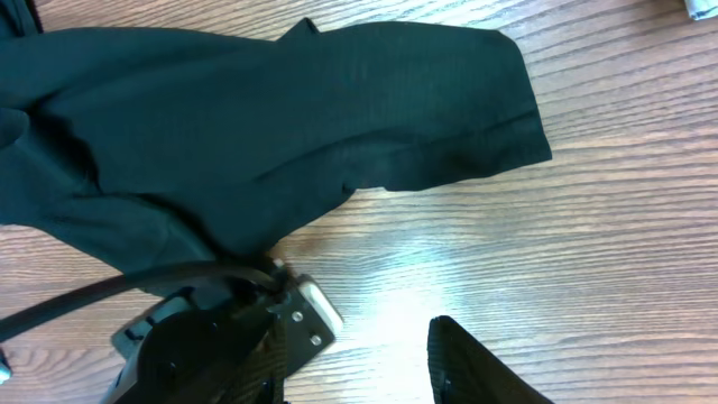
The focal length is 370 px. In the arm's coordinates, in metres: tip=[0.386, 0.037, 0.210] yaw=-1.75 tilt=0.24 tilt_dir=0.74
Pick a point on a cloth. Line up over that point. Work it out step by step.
Cloth: at (191, 139)
Going straight down, the gripper lands at: (408, 171)
Error right in the image ≈ -0.193 m
Error up in the image ≈ 0.022 m
Image right, in the arm's axes = (cos(yaw), sin(yaw)) = (cos(-1.75), sin(-1.75)) = (-0.178, -0.984)
Image up, in the arm's axes = (-sin(yaw), cos(yaw)) = (0.984, -0.178)
Move = error right · image right + error up · image up = -0.193 · (-0.178, -0.984) + 0.022 · (0.984, -0.178) = (0.056, 0.186) m
Goal = tip + move = (0.386, 0.037) + (0.056, 0.186) = (0.442, 0.223) m
Length of the move = √(0.056² + 0.186²) = 0.194 m
Lined up to begin with (within 0.02 m)? 0.194 ≥ 0.02, so no
